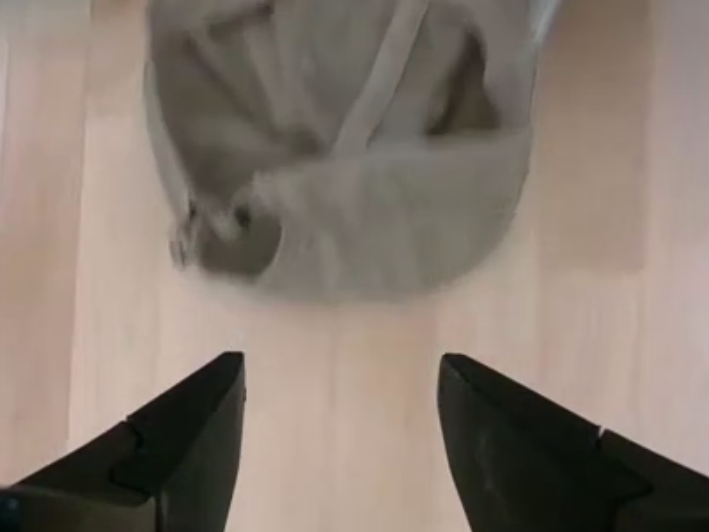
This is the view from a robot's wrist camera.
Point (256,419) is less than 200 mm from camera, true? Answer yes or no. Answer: no
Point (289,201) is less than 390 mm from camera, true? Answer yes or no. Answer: yes
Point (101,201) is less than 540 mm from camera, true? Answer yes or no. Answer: yes
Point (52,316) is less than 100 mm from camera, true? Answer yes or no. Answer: no
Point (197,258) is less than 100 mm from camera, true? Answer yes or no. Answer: no
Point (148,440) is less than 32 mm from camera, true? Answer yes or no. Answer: no
